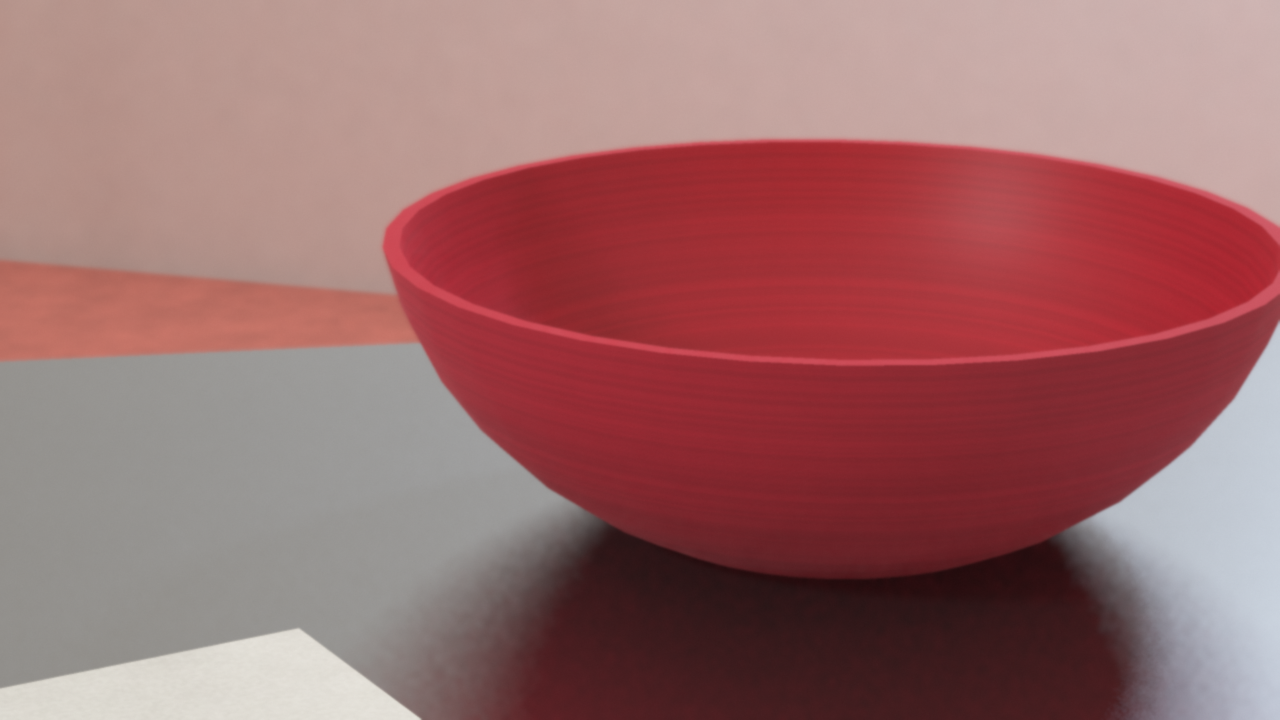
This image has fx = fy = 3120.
| depth of the bowl @ (837, 292) | 62.3 centimetres |
| depth of pixel (1105, 230) | 60.4 centimetres |
| depth of pixel (857, 633) | 51.0 centimetres |
| depth of pixel (1145, 620) | 51.6 centimetres |
| depth of pixel (42, 703) | 36.7 centimetres |
| depth of pixel (1271, 219) | 333.3 centimetres |
| pixel (519, 297) depth value | 59.5 centimetres |
